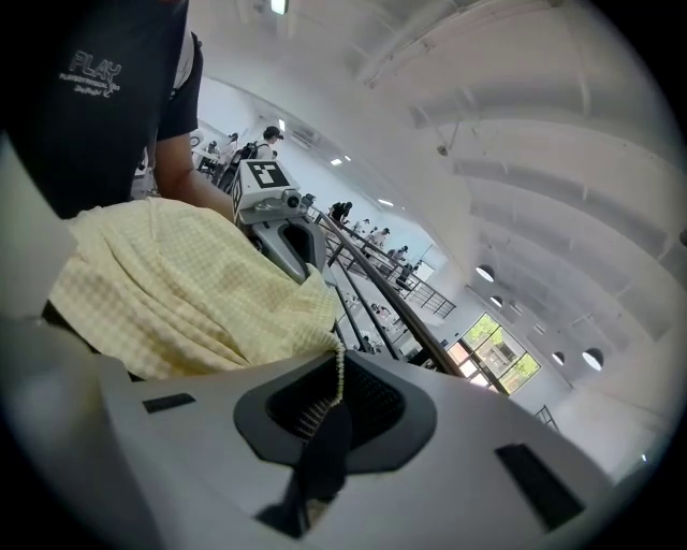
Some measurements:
Q: What's the camera depth reading for pixel (488, 270)? Measure in meters.
A: 3.56 m.
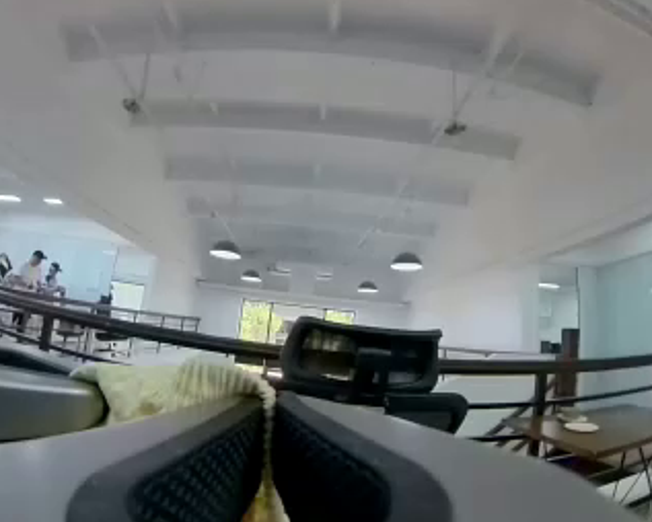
Q: What's the camera depth reading for pixel (212, 23)? Measure in meters.
A: 2.43 m.
